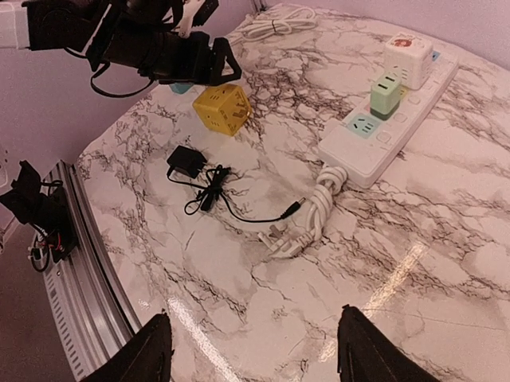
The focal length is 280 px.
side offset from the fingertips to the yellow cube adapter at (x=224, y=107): Left by 34 millimeters.
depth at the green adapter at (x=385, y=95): 274 millimeters.
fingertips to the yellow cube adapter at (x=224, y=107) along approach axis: 334 millimeters.
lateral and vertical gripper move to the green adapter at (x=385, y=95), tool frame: Right by 155 millimeters, up by 63 millimeters.
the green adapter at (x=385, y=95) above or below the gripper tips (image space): Above.
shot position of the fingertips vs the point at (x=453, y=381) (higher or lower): Higher.
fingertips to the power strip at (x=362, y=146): 264 millimeters.
